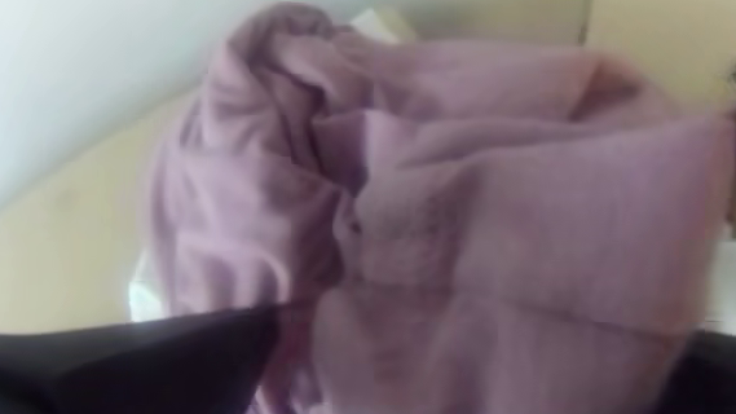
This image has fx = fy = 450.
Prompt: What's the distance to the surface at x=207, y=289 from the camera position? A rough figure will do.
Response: About 115 mm

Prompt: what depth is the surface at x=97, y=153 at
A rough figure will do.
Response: About 326 mm

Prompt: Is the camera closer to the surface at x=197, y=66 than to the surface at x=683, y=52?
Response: Yes

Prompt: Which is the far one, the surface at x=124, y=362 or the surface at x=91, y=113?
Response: The surface at x=91, y=113

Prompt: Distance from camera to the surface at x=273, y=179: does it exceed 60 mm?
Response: Yes

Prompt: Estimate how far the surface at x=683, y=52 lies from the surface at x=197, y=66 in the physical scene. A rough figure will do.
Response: About 802 mm

